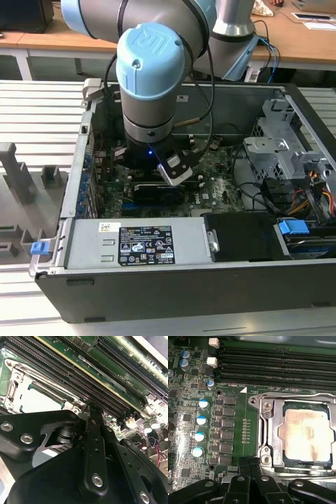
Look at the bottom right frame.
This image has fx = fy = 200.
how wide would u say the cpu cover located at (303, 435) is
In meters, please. I'd say 0.049 m.
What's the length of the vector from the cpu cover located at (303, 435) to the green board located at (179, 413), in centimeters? 11.1 cm or so.
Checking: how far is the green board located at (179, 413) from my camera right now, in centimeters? Approximately 17.5 cm.
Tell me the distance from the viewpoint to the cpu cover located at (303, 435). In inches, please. Looks like 6.5 in.
